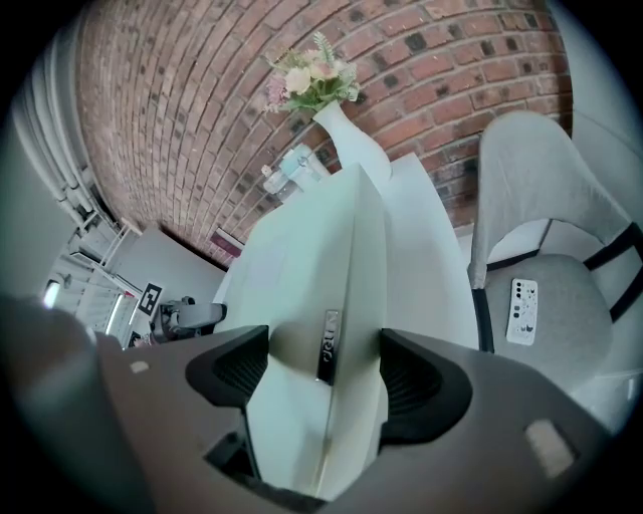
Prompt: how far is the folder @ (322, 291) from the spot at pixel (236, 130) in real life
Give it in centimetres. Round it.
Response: They're about 55cm apart.

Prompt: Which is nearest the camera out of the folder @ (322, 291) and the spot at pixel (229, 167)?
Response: The closer one is the folder @ (322, 291).

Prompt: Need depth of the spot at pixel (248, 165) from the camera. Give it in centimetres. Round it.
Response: Estimated at 45cm.

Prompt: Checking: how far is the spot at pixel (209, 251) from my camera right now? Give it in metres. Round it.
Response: Approximately 1.13m.

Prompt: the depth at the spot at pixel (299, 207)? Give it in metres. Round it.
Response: It's roughly 0.13m from the lens.

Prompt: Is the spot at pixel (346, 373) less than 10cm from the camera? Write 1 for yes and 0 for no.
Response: 1

